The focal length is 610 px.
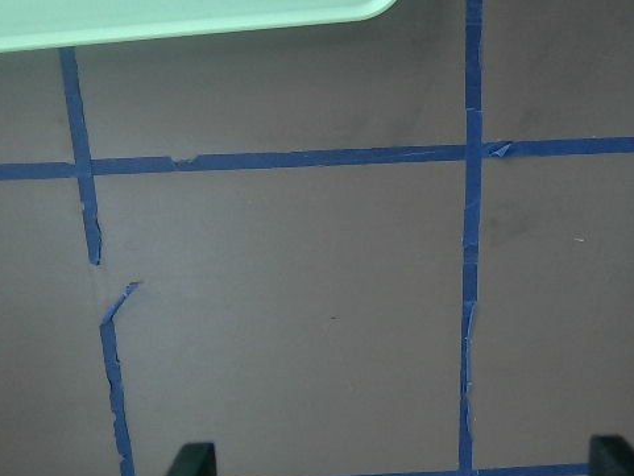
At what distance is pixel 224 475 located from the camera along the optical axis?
0.446 metres

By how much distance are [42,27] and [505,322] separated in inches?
13.41

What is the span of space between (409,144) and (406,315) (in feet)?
0.378

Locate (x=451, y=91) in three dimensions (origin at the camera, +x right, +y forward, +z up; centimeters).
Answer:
(8.2, 36.8, 8.9)

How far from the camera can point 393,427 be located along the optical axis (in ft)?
1.425

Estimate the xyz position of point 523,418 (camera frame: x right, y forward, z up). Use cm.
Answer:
(14.8, 43.2, -13.0)

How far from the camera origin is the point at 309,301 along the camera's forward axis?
1.339 feet

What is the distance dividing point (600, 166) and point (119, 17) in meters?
0.306

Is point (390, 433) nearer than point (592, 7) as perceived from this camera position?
No

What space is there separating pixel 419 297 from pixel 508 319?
63mm

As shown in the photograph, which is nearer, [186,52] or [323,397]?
[186,52]

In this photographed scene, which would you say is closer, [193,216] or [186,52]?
[186,52]

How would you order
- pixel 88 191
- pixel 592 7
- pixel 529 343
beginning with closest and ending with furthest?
1. pixel 592 7
2. pixel 88 191
3. pixel 529 343

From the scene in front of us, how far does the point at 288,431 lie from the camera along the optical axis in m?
0.436

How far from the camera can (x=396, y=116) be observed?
1.224 feet

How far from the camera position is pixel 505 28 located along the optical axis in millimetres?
358

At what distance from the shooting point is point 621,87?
36.6 cm

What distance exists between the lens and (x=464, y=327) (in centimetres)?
41.2

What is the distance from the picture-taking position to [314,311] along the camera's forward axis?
410 mm

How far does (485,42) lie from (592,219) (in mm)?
135

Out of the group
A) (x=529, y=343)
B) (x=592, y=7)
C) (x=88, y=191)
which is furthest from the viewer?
(x=529, y=343)

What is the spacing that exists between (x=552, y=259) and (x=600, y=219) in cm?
4.0

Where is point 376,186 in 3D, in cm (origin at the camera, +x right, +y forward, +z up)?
(3.8, 38.6, 3.3)
